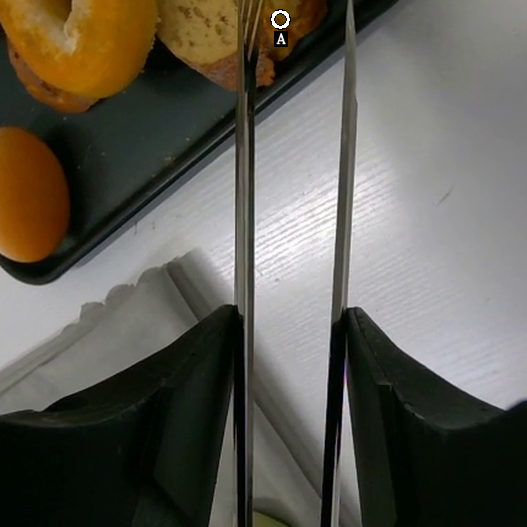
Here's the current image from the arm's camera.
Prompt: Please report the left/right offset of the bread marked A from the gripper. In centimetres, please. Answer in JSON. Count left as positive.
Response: {"left_cm": 0.9}

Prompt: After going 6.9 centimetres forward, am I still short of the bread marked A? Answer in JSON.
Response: {"estimate": true}

